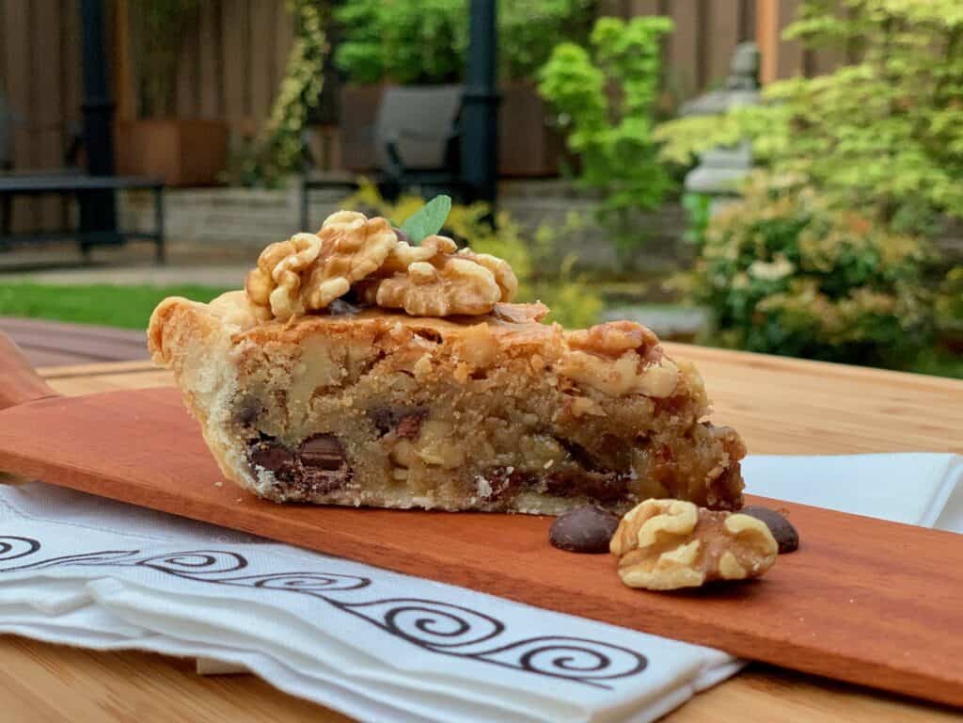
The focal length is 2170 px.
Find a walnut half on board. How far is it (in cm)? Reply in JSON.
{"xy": [689, 546], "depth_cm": 40.4}
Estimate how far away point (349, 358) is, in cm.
47.1
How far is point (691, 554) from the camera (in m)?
0.402
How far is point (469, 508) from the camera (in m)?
0.465
